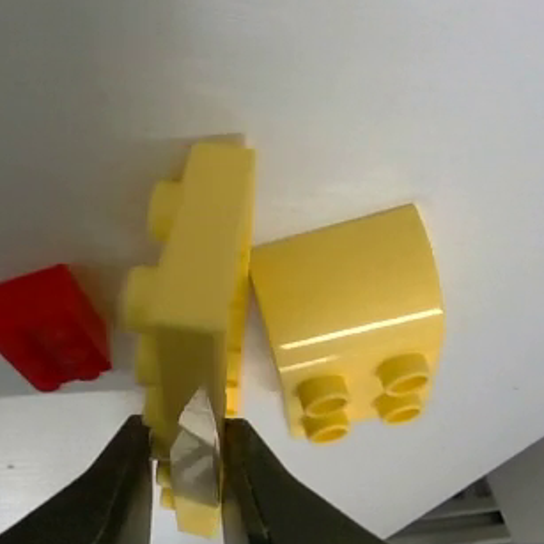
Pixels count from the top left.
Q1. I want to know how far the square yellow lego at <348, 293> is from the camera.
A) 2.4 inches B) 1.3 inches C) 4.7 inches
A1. C

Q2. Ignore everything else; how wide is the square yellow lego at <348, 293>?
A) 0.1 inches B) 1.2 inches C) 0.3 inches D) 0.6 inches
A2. B

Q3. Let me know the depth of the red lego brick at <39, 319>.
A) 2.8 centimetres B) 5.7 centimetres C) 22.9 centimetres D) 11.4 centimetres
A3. D

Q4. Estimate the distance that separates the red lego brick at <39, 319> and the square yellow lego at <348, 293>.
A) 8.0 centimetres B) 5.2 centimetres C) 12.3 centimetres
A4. B

